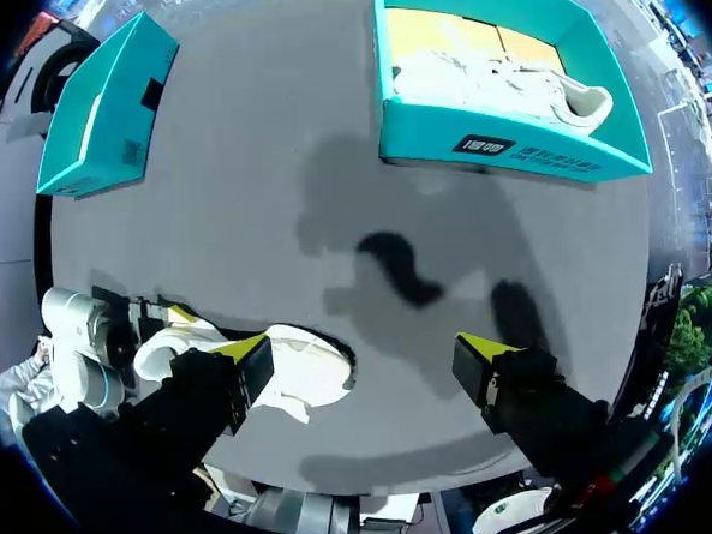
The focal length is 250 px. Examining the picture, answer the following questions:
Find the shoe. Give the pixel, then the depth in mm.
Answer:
(304, 375), 260 mm

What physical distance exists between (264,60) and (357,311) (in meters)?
0.393

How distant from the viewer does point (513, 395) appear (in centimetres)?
6.2

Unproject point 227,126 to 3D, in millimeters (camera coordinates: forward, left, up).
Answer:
(290, 187, 197)

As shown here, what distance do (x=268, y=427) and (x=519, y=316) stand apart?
42.2 cm

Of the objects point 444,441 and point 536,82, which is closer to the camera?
point 536,82

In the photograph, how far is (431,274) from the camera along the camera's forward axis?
0.300 m

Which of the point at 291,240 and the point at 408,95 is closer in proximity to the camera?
the point at 408,95

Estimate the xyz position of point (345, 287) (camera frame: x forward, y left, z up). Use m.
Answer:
(0.308, 0.013, -0.025)

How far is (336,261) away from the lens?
0.305 metres

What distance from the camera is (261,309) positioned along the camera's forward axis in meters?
0.318

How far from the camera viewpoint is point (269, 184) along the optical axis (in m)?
0.298

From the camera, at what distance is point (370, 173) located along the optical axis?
0.290 meters

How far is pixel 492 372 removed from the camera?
7.6cm

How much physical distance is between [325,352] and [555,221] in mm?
360

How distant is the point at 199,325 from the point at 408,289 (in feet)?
0.964

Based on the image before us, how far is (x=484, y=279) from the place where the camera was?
11.70 inches

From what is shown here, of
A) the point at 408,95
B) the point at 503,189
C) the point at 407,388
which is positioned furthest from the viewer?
the point at 407,388
